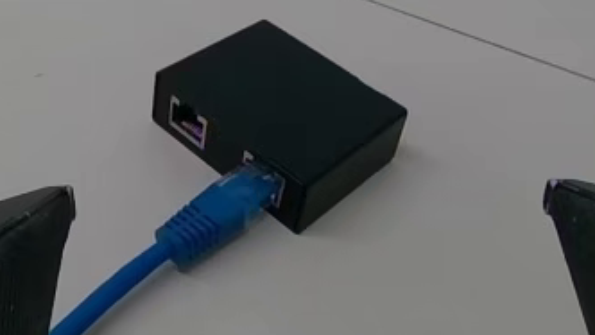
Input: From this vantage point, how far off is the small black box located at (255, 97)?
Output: I'd say 0.188 m.
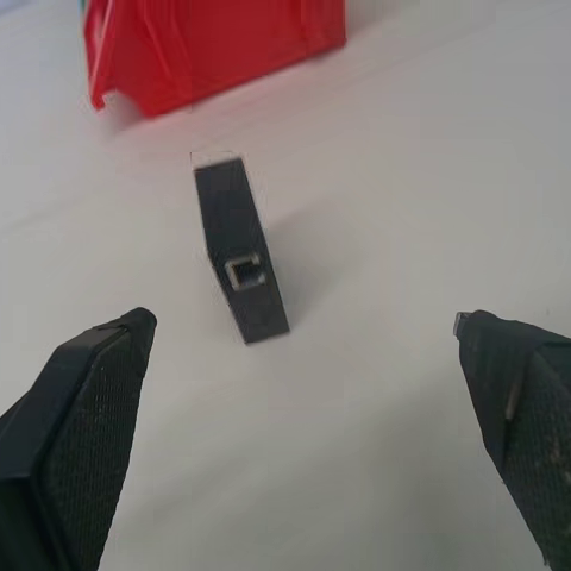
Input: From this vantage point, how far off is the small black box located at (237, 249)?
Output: I'd say 0.137 m.
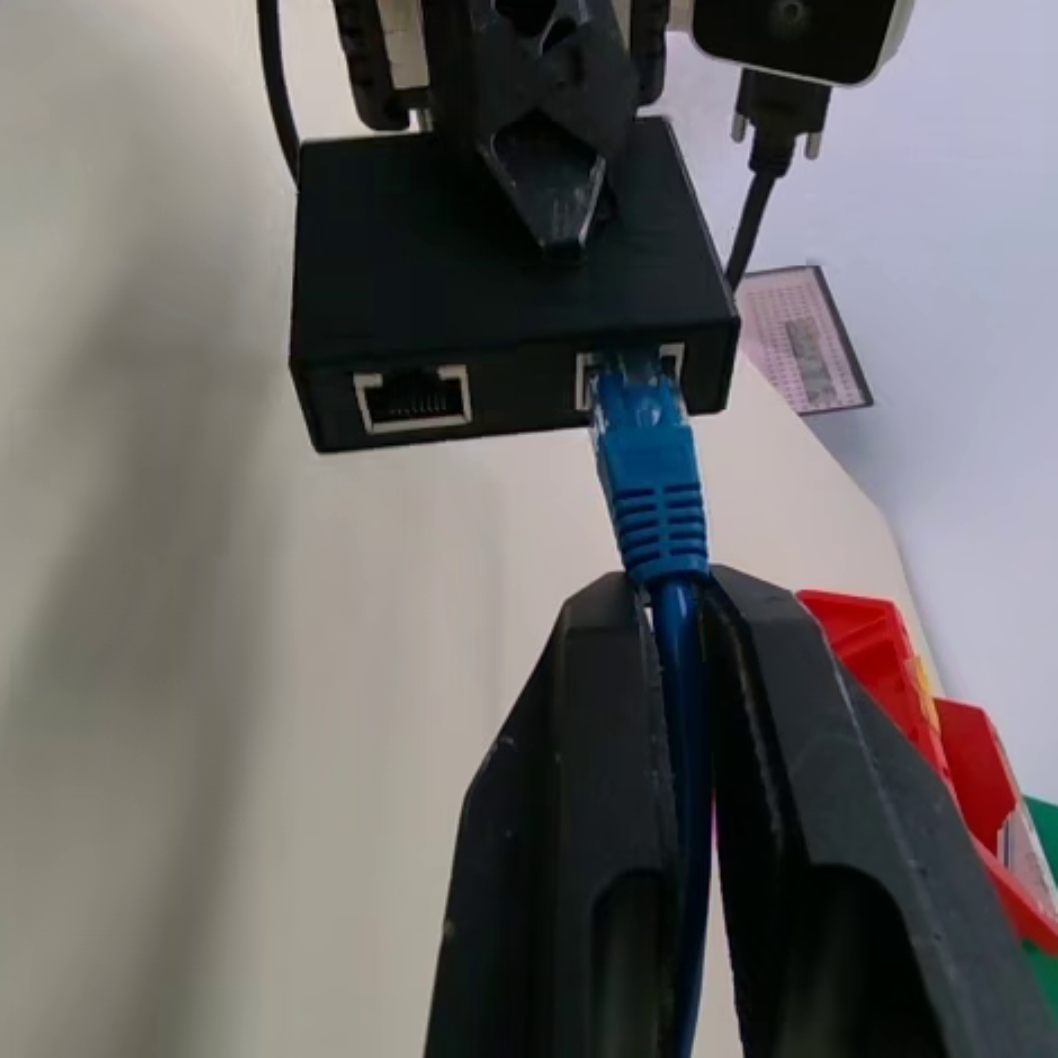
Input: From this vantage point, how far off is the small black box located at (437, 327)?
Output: I'd say 0.107 m.
